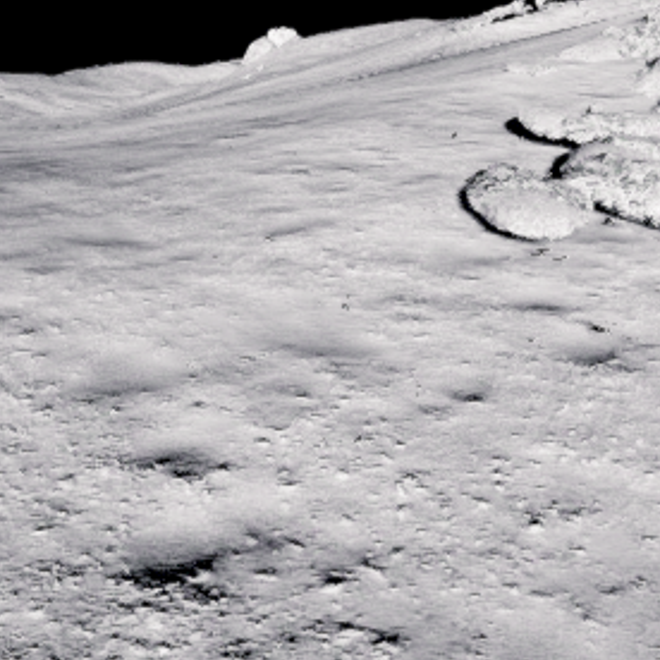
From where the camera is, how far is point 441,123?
14.0 m

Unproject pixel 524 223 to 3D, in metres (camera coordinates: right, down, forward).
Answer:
(2.09, -1.11, 8.43)

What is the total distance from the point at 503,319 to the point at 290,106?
12210 millimetres

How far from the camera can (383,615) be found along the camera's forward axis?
3.78 meters

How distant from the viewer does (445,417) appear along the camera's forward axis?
563cm

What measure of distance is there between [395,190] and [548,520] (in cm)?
691

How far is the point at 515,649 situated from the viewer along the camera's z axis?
3586 mm

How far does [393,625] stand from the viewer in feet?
12.2

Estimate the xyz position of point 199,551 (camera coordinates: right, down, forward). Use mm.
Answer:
(-746, 1268, 4250)

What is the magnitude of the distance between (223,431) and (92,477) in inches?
38.4

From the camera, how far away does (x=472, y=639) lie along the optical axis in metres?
3.64

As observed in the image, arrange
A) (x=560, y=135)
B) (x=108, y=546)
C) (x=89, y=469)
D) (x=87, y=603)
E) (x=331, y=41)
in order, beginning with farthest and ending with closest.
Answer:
1. (x=331, y=41)
2. (x=560, y=135)
3. (x=89, y=469)
4. (x=108, y=546)
5. (x=87, y=603)

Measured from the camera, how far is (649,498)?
4.77 meters

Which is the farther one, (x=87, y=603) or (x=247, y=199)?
(x=247, y=199)

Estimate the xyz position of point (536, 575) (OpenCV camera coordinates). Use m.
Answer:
(1.13, 1.35, 4.11)

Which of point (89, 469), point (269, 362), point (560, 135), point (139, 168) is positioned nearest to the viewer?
point (89, 469)

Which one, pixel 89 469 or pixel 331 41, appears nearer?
pixel 89 469

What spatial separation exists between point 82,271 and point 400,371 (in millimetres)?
4028

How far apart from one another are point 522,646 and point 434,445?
183 cm

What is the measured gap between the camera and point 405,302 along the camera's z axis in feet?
25.0

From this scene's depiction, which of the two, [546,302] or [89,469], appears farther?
[546,302]

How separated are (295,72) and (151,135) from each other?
141 feet

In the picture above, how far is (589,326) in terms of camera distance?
720 cm
